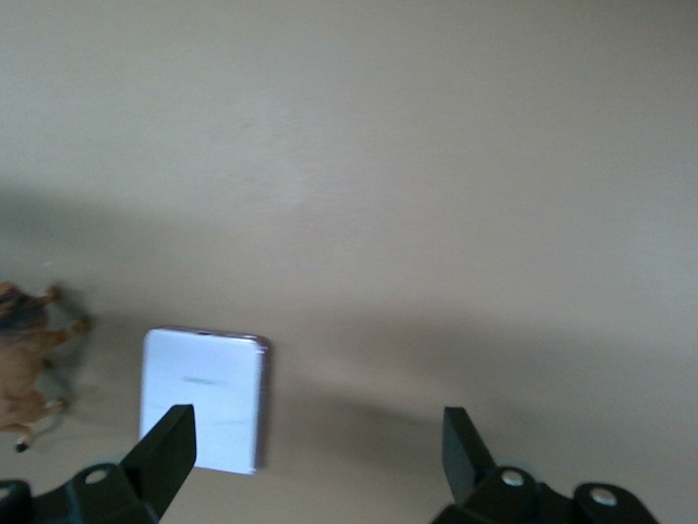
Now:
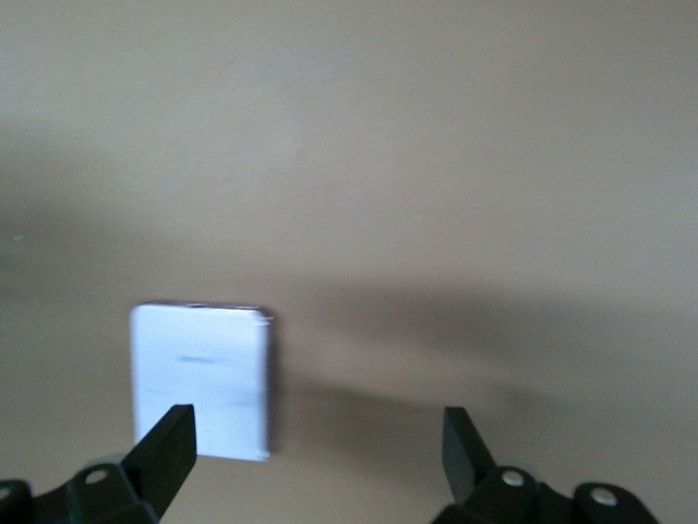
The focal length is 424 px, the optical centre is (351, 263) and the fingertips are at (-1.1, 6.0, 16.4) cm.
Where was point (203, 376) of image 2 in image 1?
[204, 396]
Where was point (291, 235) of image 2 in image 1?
[293, 274]
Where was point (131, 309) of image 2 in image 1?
[144, 333]
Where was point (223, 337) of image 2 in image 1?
[225, 362]
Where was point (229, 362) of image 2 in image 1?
[228, 385]
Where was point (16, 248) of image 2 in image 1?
[46, 272]
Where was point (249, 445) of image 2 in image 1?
[241, 460]
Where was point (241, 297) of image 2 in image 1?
[244, 327]
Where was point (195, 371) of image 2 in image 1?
[197, 391]
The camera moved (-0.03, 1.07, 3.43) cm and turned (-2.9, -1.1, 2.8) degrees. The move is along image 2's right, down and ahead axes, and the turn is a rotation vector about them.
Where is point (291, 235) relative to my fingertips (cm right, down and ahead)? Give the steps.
Same point in image 1: (293, 274)
Lens distortion: small
With the camera's turn undone = (293, 274) rotated by (2.9, 1.1, -2.8) degrees = (301, 255)
Disparity in y = 255 - 235 = 20 px
Pixels from centre = 255 - 263 = -8 px
Depth = (focal length × move down - pixels from centre × move ahead) / disparity = (424 × 1.07 - (-8) × 3.43) / 20 = (453.68 - (-27.44)) / 20 = 481.12 / 20 = 24.1 cm
Right of the camera = (x - centre x) × depth / focal length = (291 - 351) × 24.1 / 424 = -3.4 cm
Down from the camera = (y - centre y) × depth / focal length = (235 - 263) × 24.1 / 424 = -1.6 cm
Offset = (right, down, depth) - fingertips = (-3.4, -1.6, 24.1) - (-1.1, 6.0, 16.4) = (-2.3, -7.6, 7.7) cm
Would the fingertips close on that exact spot? no
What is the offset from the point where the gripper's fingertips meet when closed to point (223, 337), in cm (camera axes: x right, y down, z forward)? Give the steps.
Same point in image 1: (225, 362)
Lens distortion: small
With the camera's turn undone = (225, 362) rotated by (2.9, 1.1, -2.8) degrees = (239, 345)
Disparity in x = 239 - 223 = 16 px
Pixels from centre = 239 - 351 = -112 px
Depth = (focal length × move right - pixels from centre × move ahead) / disparity = (424 × (-0.03) - (-112) × 3.43) / 16 = (-12.72 - (-384.16)) / 16 = 371.44 / 16 = 23.2 cm
Right of the camera = (x - centre x) × depth / focal length = (223 - 351) × 23.2 / 424 = -7.0 cm
Down from the camera = (y - centre y) × depth / focal length = (337 - 263) × 23.2 / 424 = 4.0 cm
Offset = (right, down, depth) - fingertips = (-7.0, 4.0, 23.2) - (-1.1, 6.0, 16.4) = (-5.9, -2.0, 6.8) cm
Would the fingertips close on that exact spot? no
